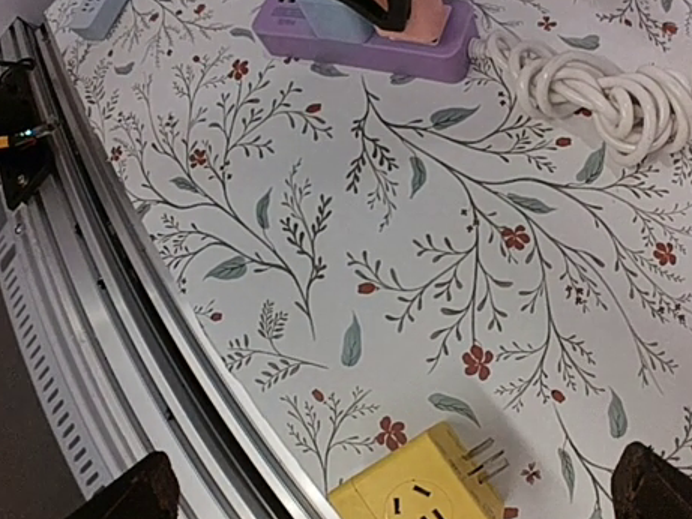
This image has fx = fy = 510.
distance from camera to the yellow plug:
20 cm.
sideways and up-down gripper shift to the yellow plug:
1 cm right / 11 cm down.
